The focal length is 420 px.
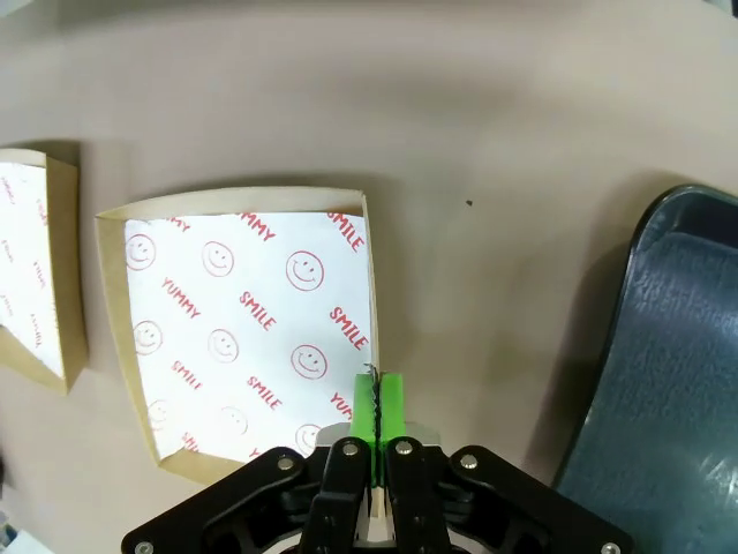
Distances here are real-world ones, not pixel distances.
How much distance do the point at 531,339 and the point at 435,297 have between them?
4.7 cm

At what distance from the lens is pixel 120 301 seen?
19.3 centimetres

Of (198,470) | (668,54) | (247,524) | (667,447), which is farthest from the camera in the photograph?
(198,470)

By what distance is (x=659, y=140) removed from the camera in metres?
0.141

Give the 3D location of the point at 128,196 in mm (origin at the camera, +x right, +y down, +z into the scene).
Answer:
(-127, -47, 191)

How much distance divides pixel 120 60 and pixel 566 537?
26.8cm

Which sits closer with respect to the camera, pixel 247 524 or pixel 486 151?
pixel 247 524

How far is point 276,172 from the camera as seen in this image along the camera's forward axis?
0.174 metres

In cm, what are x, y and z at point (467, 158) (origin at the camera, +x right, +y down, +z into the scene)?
(3.9, -5.1, 16.0)

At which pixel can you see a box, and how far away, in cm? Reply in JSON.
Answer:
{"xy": [232, 313], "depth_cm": 17.6}

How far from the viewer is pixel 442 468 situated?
0.331 feet

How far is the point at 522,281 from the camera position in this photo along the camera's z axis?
0.549ft

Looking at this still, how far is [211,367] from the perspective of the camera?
0.609 ft

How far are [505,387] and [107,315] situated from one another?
8.67 inches

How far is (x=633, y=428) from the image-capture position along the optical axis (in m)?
0.168

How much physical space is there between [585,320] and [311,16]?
0.179m

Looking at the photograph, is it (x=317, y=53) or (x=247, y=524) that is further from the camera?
(x=317, y=53)

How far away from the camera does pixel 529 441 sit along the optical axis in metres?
0.184
